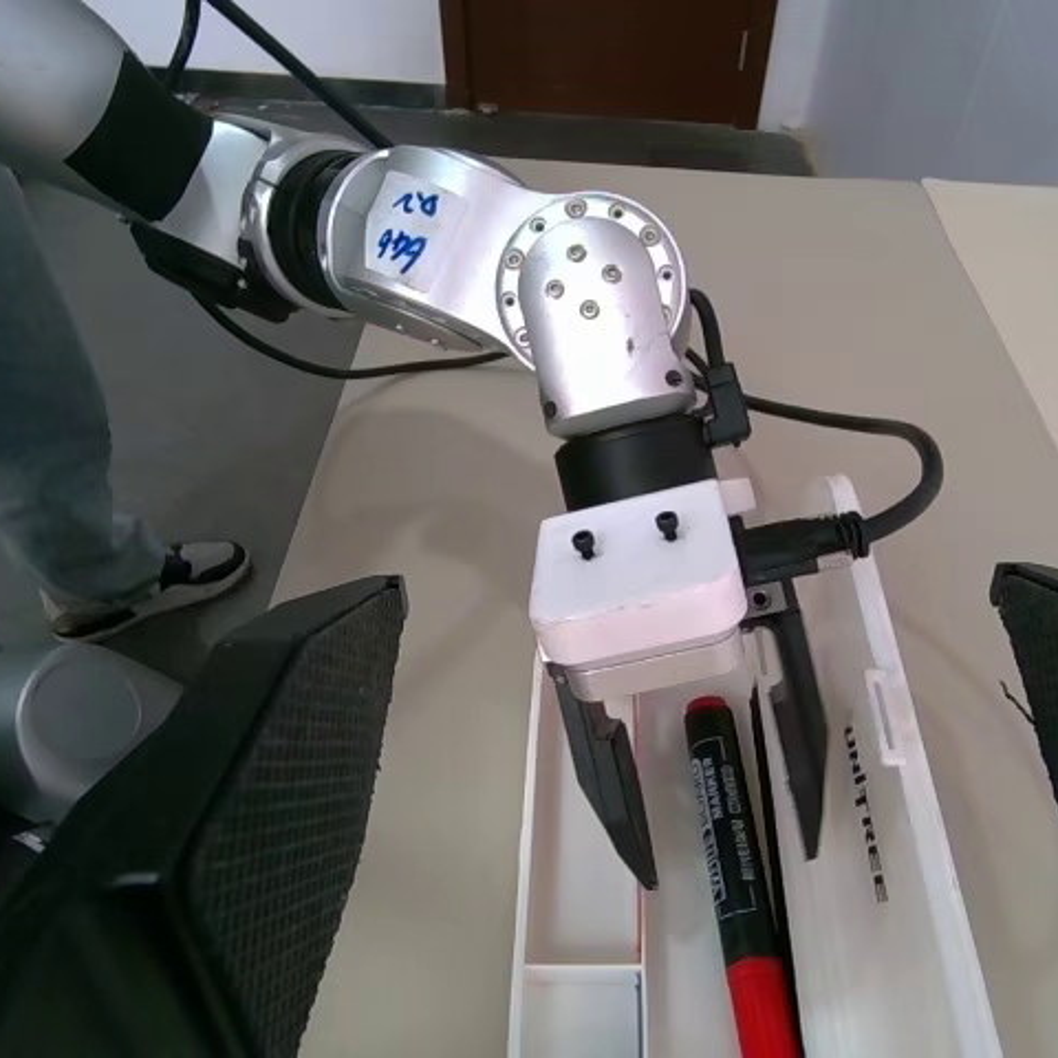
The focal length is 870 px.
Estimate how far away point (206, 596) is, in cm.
114.9
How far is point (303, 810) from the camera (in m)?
0.07
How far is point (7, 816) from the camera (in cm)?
40.8
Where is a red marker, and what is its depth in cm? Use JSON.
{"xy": [765, 1026], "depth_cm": 24.5}
